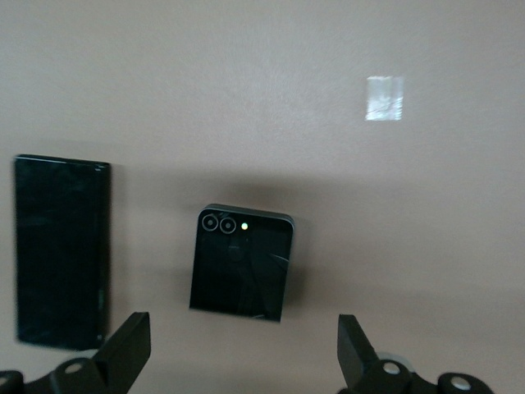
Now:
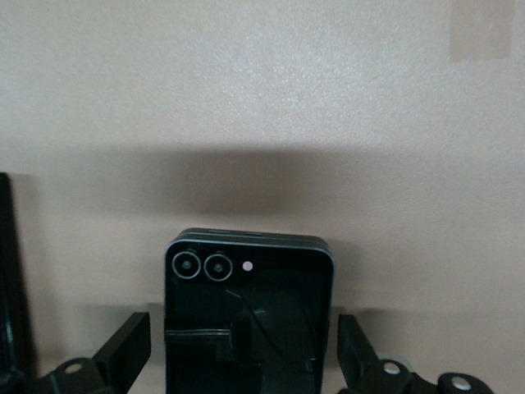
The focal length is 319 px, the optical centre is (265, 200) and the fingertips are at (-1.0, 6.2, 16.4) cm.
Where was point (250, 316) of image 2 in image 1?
[244, 255]
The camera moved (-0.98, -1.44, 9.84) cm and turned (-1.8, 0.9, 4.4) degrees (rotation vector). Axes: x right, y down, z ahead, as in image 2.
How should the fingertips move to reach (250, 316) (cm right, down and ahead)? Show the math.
Match in image 1: (244, 255)
Lens distortion: small
With the camera's turn undone = (244, 255) rotated by (1.8, -0.9, -4.4) degrees = (243, 246)
Shift in y = 246 - 316 = -70 px
Pixels from centre = 246 - 200 = 46 px
Depth = (focal length * move down - pixels from centre * move ahead) / shift = (319 * (-1.44) - 46 * 9.84) / (-70) = (-459.36 - 452.64) / (-70) = -912 / (-70) = 13.0 cm
Right of the camera = (x - centre x) * depth / focal length = (250 - 265) * 13.0 / 319 = -0.6 cm
Down from the camera = (y - centre y) * depth / focal length = (316 - 200) * 13.0 / 319 = 4.7 cm
Offset = (right, down, depth) - fingertips = (-0.6, 4.7, 13.0) - (-1.0, 6.2, 16.4) = (0.4, -1.5, -3.4) cm
Between the fingers? maybe
